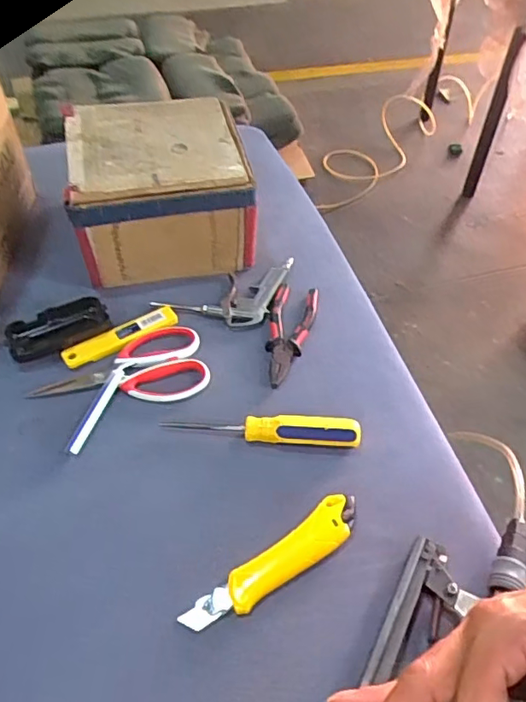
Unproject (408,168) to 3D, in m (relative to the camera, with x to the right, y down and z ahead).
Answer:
(0.608, -0.761, 2.286)

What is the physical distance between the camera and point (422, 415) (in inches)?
22.77

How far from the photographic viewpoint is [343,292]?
0.719 meters

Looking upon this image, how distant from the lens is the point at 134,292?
68.6 cm

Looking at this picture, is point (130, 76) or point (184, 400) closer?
point (184, 400)

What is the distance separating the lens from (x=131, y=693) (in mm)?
429

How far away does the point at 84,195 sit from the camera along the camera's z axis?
596 mm

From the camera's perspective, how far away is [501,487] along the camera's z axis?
1.346 m

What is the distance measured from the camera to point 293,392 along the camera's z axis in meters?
0.591

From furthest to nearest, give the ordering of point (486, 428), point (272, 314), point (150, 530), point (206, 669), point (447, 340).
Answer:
1. point (447, 340)
2. point (486, 428)
3. point (272, 314)
4. point (150, 530)
5. point (206, 669)

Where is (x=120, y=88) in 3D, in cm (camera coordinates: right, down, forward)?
(-53.2, -98.2, 204.8)

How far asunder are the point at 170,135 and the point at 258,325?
0.893ft

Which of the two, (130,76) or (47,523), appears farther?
(130,76)

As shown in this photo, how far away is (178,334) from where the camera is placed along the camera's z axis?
2.075ft

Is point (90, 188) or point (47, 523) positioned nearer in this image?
point (47, 523)

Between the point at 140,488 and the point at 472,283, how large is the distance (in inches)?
61.16

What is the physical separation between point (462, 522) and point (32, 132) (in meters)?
2.480

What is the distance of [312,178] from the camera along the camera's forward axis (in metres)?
2.197

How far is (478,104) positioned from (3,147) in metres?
2.150

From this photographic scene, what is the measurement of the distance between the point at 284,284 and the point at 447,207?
1.636 metres

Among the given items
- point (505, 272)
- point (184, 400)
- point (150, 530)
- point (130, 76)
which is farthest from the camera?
point (130, 76)

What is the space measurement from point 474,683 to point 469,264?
1772 mm

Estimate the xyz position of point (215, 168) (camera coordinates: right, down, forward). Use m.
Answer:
(-0.056, -0.215, 0.645)
